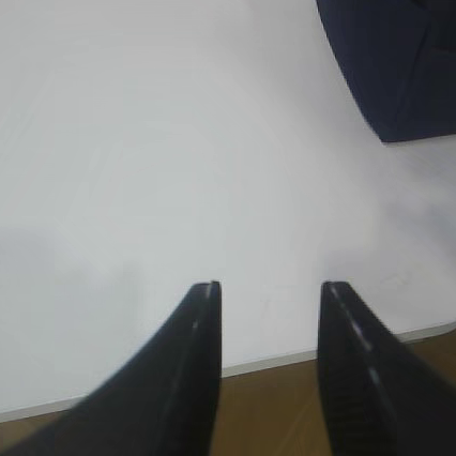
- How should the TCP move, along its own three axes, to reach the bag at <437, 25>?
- 10.5 cm to the right, 4.9 cm up, 24.3 cm forward
